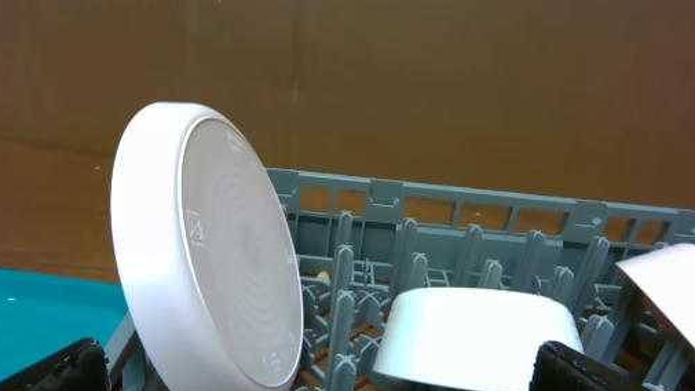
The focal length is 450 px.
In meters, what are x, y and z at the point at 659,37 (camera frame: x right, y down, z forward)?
(0.361, -0.183, 0.540)

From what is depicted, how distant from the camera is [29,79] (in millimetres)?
622

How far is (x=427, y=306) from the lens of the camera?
23.6cm

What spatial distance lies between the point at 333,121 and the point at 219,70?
0.554ft

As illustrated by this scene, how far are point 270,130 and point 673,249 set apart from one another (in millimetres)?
466

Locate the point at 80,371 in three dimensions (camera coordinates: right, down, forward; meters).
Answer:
(-0.051, 0.034, 0.081)

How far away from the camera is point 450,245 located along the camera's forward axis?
0.43m

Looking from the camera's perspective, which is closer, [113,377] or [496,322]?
[113,377]

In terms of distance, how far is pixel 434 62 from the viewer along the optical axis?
22.42 inches

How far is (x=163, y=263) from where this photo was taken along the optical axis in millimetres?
169

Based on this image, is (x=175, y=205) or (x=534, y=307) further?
(x=534, y=307)

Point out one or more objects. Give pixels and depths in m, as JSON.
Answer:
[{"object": "bowl", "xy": [474, 344], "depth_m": 0.213}, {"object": "plate", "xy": [214, 278], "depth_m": 0.193}]

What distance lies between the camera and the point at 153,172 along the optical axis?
182 mm

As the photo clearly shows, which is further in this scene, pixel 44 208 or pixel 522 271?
pixel 44 208

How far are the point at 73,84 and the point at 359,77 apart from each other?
41.4cm

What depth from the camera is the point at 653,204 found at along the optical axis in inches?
24.26

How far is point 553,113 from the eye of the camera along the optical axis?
0.58 metres

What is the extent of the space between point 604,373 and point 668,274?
279 mm
